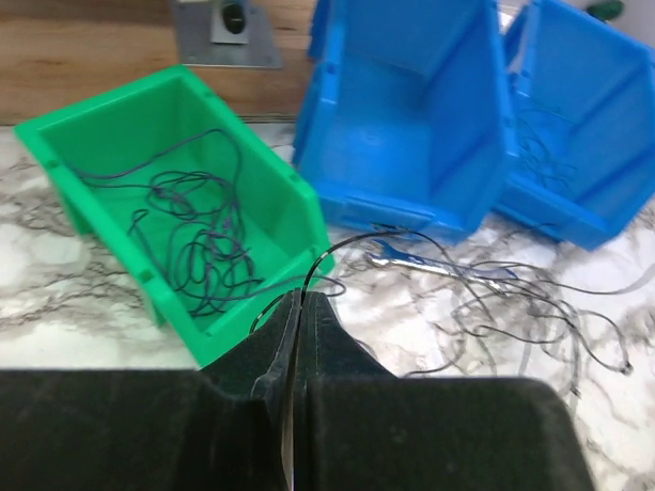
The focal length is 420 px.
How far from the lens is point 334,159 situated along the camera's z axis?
389 mm

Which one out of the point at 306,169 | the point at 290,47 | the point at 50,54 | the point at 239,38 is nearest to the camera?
the point at 306,169

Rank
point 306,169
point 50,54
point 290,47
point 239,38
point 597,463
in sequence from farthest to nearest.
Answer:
point 290,47, point 239,38, point 50,54, point 597,463, point 306,169

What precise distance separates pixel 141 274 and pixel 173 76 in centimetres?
15.3

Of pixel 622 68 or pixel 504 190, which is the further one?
pixel 622 68

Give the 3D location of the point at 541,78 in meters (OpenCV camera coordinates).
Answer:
(0.262, -0.205, 0.512)

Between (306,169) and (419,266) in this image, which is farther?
(419,266)

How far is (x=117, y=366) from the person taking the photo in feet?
0.880

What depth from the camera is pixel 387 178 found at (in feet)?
1.306

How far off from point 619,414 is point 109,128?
0.462 m

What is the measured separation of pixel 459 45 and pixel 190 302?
34.7 cm

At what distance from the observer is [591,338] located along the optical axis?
0.385 metres

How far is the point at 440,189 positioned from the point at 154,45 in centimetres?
30.1

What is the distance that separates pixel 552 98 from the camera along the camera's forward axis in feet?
1.720

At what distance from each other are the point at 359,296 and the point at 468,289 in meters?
0.105

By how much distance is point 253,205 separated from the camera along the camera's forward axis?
0.320m

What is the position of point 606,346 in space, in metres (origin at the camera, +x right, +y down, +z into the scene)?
(0.260, 0.094, 0.386)

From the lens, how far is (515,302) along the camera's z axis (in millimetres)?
381

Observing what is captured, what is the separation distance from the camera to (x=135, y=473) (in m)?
0.029

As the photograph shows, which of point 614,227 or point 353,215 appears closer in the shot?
point 353,215

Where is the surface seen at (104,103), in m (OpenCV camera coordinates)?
(-0.143, -0.091, 0.266)

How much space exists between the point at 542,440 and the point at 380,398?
0.48 inches

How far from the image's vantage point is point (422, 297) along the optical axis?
356 millimetres
